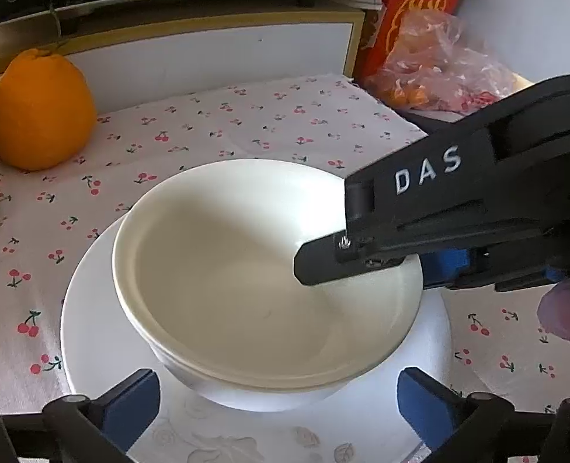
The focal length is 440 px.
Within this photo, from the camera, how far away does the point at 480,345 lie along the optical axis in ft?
0.780

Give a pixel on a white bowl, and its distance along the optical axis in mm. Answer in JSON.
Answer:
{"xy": [264, 279], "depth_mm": 178}

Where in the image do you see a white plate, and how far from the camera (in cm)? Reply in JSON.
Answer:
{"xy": [259, 443], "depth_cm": 15.6}

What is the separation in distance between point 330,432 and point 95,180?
249 mm

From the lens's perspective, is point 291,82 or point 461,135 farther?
point 291,82

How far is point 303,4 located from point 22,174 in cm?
39.3

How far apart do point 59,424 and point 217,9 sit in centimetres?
46.5

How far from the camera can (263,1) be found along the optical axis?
19.04 inches

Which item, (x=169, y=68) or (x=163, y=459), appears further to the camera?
(x=169, y=68)

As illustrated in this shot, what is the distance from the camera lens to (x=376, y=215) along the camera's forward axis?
0.371ft

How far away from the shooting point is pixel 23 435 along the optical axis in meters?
0.076

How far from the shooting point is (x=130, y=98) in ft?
1.379

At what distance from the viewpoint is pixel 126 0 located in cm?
32.0

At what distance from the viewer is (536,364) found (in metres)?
0.230

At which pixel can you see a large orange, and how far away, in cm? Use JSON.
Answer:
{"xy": [40, 113], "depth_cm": 27.5}

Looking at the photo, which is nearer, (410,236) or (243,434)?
(410,236)

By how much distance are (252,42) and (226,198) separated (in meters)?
0.353

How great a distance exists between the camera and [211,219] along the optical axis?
182 millimetres

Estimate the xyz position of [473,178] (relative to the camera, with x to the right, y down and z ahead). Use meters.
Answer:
(0.042, -0.012, 0.090)

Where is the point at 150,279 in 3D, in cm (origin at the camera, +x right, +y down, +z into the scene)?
(-4.8, 1.7, 14.9)
